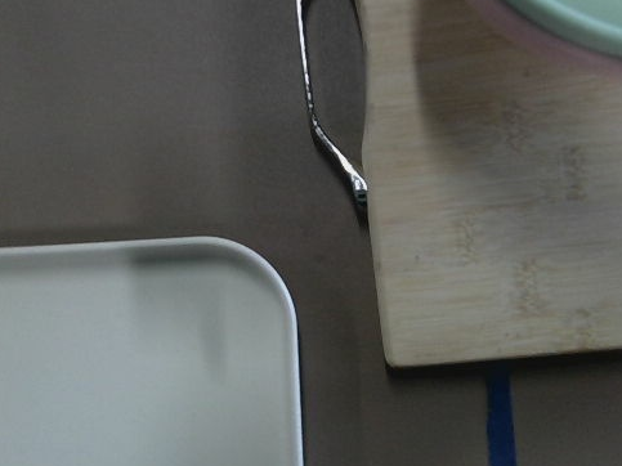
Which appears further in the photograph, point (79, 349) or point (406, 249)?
point (79, 349)

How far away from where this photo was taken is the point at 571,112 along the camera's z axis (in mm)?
207

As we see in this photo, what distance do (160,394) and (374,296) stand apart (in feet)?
0.303

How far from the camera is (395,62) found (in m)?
0.212

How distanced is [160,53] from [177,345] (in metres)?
0.116

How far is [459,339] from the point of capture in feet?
0.691

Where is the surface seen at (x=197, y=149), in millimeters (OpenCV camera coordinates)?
(-45, -33, 234)

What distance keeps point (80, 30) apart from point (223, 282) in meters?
0.117

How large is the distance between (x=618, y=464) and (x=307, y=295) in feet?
0.427

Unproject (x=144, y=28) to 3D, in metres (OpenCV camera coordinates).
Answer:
(-0.066, -0.081, 0.235)

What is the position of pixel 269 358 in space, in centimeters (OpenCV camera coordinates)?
(-1.6, 4.8, 22.9)

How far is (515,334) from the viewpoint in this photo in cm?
20.9

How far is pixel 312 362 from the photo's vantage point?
0.231 metres

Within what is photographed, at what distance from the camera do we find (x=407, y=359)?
21.2cm

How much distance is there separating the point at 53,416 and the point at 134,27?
0.159 m

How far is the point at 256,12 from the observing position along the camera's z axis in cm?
23.2

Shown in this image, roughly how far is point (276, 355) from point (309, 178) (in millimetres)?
70

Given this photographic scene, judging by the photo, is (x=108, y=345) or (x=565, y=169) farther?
(x=108, y=345)

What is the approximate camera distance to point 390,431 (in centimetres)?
22.8

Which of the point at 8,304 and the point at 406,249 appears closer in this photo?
the point at 406,249

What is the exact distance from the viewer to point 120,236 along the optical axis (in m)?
0.236
